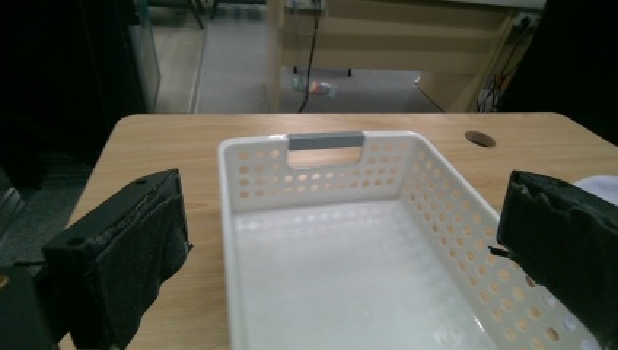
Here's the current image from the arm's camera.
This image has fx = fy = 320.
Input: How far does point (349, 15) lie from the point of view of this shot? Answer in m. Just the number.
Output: 1.42
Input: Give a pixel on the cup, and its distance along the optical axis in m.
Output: Cup not found
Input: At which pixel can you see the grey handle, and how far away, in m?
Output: (325, 139), 0.31 m
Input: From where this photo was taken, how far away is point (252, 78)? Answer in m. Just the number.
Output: 2.22
